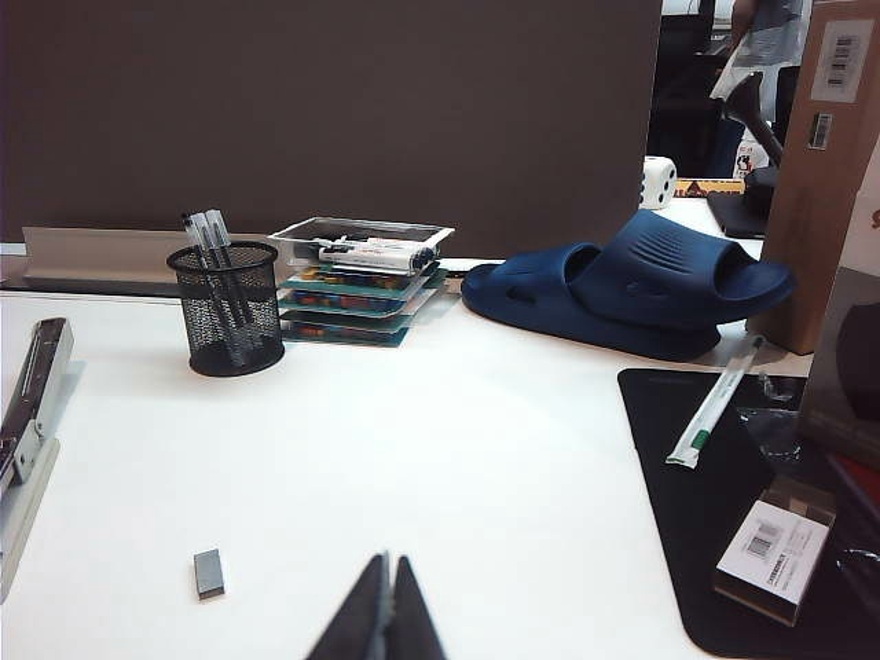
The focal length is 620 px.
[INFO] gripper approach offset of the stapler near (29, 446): 0.245 m
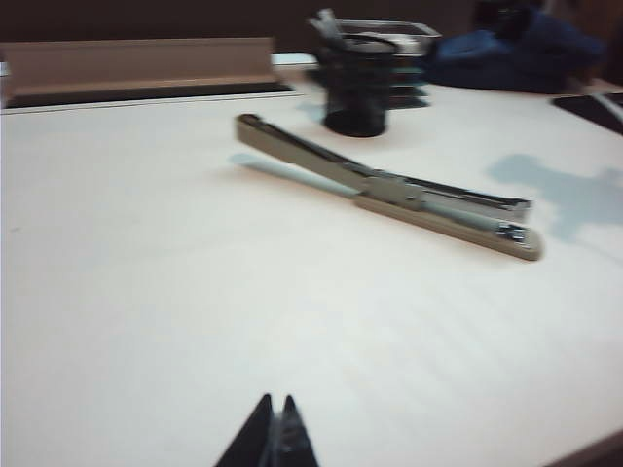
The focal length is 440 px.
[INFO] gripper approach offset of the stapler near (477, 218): 0.266 m
